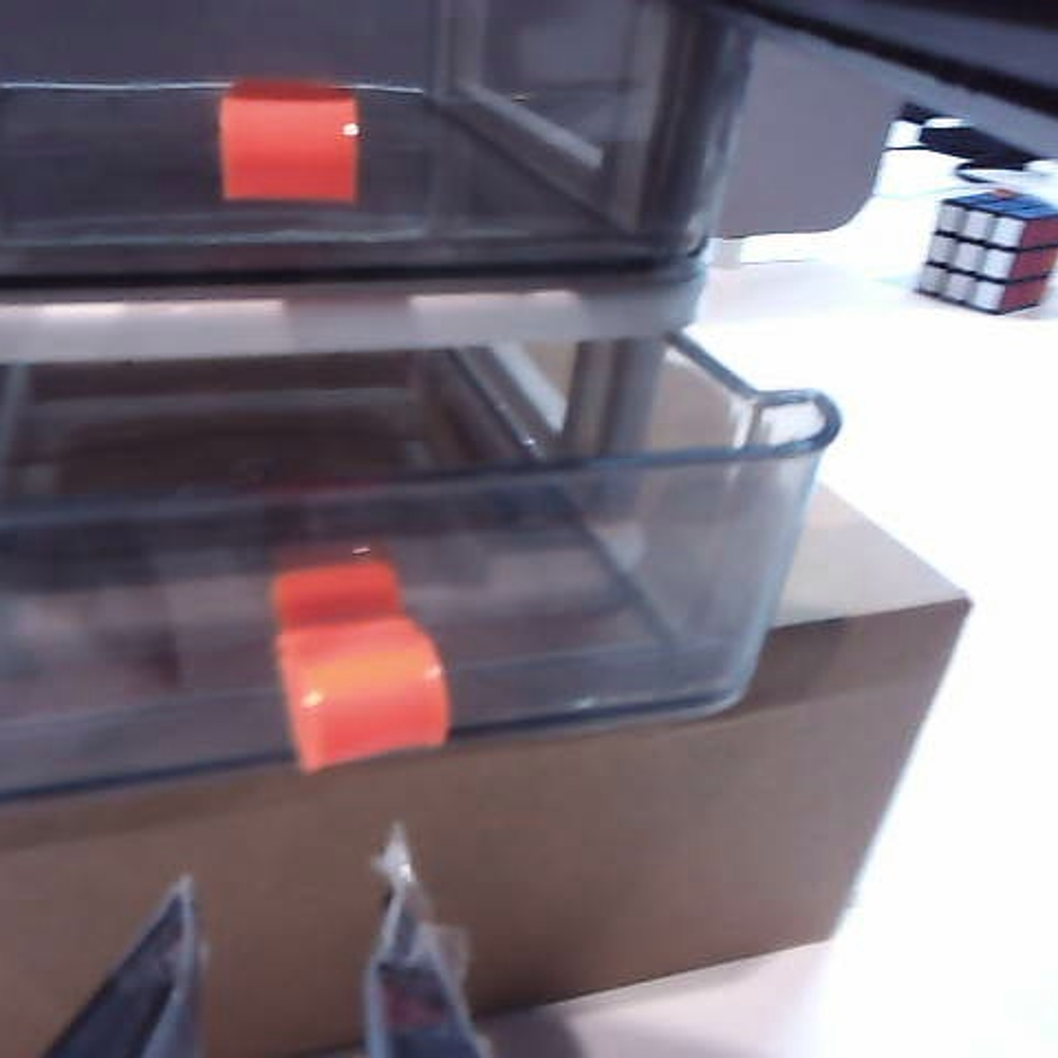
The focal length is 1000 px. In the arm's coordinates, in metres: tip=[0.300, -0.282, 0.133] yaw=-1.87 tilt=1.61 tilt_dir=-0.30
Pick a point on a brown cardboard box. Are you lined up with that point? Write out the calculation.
Brown cardboard box: at (726, 748)
Spot straight below the gripper: below the picture
Error right in the picture ≈ 0.068 m
Error up in the picture ≈ 0.073 m
Picture right, in the arm's axes = (cos(yaw), sin(yaw)) = (cos(-1.87), sin(-1.87)) = (-0.295, -0.956)
Picture up, in the arm's axes = (-sin(yaw), cos(yaw)) = (0.956, -0.295)
Move = error right × picture right + error up × picture up = 0.068 × (-0.295, -0.956) + 0.073 × (0.956, -0.295) = (0.050, -0.087) m
New position = tip + move = (0.300, -0.282) + (0.050, -0.087) = (0.350, -0.369) m
Distance to move = √(0.050² + (-0.087)²) = 0.100 m
Lined up (within 0.02 m)? 0.100 ≥ 0.02, so no
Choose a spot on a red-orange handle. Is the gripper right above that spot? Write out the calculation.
Red-orange handle: at (362, 688)
Spot straight below the gripper: below the picture
Error right in the picture ≈ 0.005 m
Error up in the picture ≈ 0.027 m
Picture right, in the arm's axes = (cos(yaw), sin(yaw)) = (cos(-1.87), sin(-1.87)) = (-0.295, -0.956)
Picture up, in the arm's axes = (-sin(yaw), cos(yaw)) = (0.956, -0.295)
Move = error right × picture right + error up × picture up = 0.005 × (-0.295, -0.956) + 0.027 × (0.956, -0.295) = (0.024, -0.013) m
New position = tip + move = (0.300, -0.282) + (0.024, -0.013) = (0.324, -0.295) m
Distance to move = √(0.024² + (-0.013)²) = 0.027 m
Lined up (within 0.02 m)? 0.027 ≥ 0.02, so no
